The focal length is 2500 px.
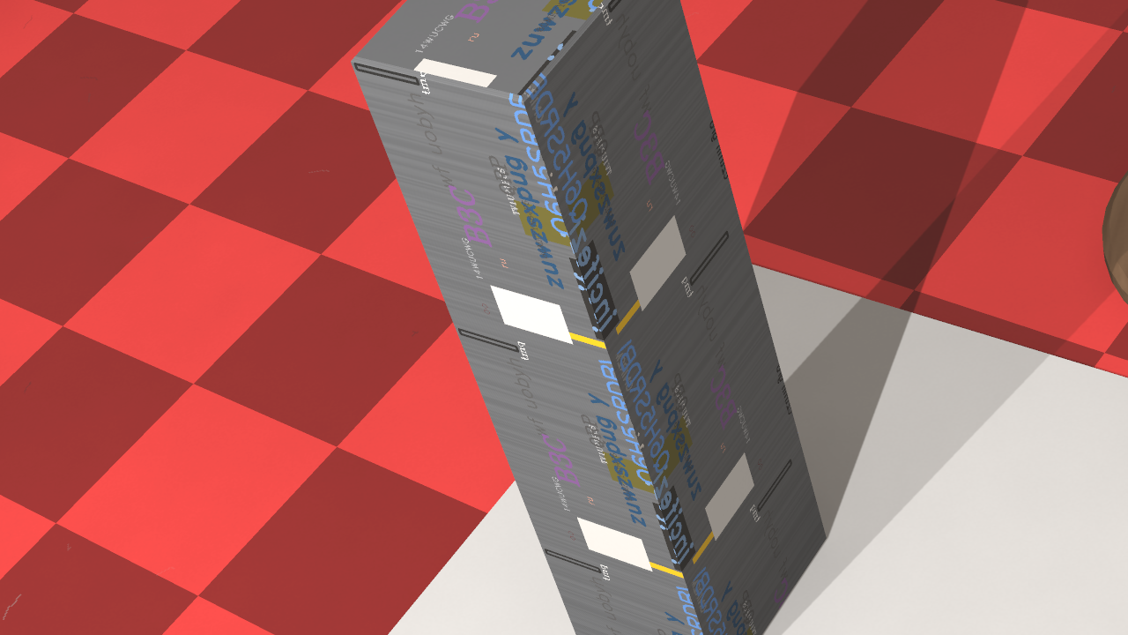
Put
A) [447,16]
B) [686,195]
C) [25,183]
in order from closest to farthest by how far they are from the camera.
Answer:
[447,16] → [686,195] → [25,183]

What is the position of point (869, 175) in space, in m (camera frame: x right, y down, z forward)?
(0.081, -0.038, 0.668)

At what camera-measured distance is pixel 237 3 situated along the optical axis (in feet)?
2.625

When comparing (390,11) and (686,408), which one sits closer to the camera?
(686,408)

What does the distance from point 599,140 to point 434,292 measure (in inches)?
8.71

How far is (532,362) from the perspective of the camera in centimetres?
50.1

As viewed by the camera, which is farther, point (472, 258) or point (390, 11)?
point (390, 11)

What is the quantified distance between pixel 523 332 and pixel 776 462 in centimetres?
8.4

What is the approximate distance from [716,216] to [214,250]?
0.247 metres

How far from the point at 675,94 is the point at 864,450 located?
0.486 feet

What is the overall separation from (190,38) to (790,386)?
26.7cm

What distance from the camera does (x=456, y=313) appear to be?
1.655ft

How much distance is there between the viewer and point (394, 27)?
0.464 meters

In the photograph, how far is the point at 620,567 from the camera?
0.542 m

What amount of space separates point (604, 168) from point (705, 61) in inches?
10.24

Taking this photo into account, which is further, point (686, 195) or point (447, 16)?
point (686, 195)

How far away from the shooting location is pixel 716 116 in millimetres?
701

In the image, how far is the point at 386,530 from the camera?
62.0 cm

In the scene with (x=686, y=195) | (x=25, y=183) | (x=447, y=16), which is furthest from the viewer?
(x=25, y=183)

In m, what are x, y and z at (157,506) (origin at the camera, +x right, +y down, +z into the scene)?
(-0.105, 0.049, 0.646)

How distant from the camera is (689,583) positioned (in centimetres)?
53.2

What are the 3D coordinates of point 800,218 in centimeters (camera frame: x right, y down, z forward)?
(6.3, -2.6, 66.3)

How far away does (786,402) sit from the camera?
0.548m
